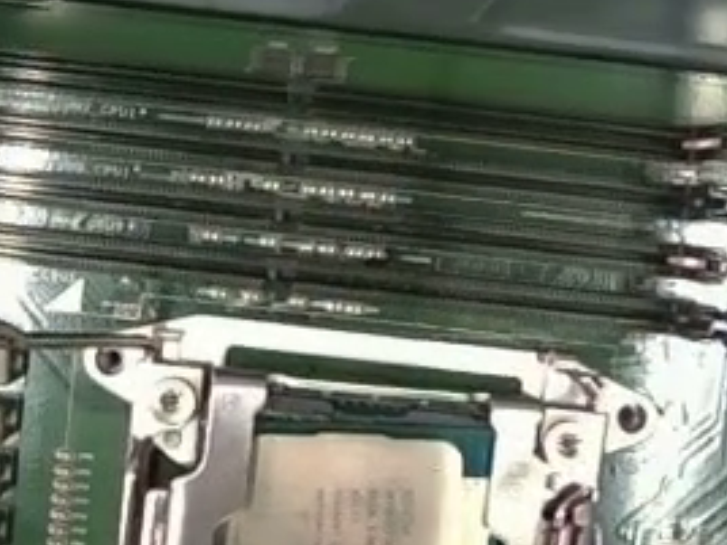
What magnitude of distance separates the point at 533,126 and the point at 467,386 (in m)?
0.047

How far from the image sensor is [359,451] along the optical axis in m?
0.186

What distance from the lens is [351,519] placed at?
0.188m

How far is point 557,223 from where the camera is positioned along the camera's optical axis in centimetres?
19.3

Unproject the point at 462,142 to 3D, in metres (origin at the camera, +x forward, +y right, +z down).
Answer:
(0.191, 0.017, -0.023)

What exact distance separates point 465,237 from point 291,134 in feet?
0.117

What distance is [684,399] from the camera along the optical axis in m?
0.199

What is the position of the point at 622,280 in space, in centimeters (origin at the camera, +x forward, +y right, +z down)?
(19.5, 4.5, 0.1)

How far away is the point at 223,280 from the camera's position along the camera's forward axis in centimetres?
19.1

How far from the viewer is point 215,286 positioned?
0.191 m

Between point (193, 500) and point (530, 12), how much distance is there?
0.098 metres

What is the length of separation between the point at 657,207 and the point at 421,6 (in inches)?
2.23

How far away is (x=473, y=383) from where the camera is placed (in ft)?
0.637

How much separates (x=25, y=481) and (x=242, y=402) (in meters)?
0.044

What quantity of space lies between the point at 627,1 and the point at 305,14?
0.058 metres

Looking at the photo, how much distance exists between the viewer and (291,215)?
190mm

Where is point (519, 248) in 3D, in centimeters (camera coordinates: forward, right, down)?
(19.3, 2.7, -0.4)

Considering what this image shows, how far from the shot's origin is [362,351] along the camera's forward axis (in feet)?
0.631
